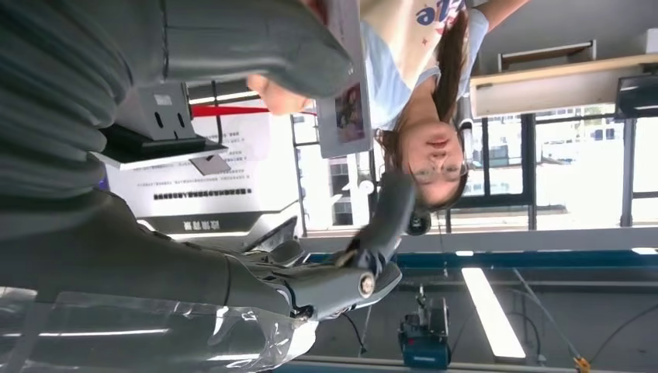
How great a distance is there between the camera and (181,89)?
1.101 metres

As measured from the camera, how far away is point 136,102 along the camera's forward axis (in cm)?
94.8

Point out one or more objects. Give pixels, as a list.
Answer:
- ID card [345,86]
